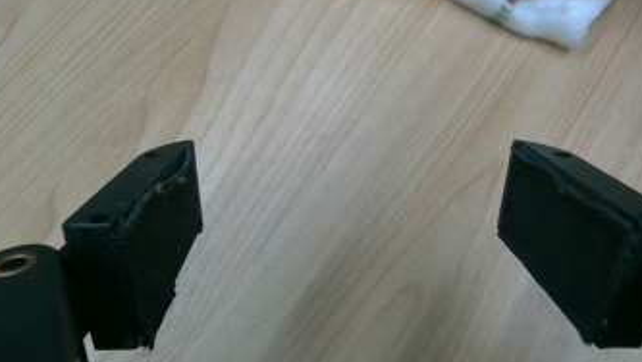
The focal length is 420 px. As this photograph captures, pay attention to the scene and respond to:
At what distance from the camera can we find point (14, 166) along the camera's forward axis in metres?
0.170

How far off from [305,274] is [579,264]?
80 millimetres

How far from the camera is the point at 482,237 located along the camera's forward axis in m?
0.132

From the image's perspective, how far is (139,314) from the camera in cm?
7.3

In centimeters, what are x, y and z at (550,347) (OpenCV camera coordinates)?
(6.5, 4.7, 11.8)

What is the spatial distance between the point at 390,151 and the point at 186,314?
0.290ft

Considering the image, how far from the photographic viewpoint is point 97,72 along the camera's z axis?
0.184m

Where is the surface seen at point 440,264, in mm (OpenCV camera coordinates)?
(37, 26, 131)

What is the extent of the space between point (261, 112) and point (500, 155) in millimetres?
89

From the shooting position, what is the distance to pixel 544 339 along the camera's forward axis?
0.119 m

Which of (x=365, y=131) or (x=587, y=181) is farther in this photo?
(x=365, y=131)

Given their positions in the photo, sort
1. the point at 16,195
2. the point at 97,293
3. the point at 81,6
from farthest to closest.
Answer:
the point at 81,6 > the point at 16,195 > the point at 97,293

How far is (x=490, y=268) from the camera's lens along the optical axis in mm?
128

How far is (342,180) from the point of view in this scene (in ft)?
0.483

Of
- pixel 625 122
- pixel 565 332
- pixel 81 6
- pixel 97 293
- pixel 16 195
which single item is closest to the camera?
pixel 97 293

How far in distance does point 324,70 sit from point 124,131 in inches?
3.34

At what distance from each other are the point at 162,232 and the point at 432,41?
0.130 meters

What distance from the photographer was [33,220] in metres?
0.159

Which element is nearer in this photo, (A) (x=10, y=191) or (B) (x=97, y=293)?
(B) (x=97, y=293)

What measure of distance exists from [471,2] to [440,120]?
52 mm

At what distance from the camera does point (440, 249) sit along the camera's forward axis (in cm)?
13.3

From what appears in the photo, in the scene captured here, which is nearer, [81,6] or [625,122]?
[625,122]

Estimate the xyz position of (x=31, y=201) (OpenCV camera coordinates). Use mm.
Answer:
(-113, 8, 162)
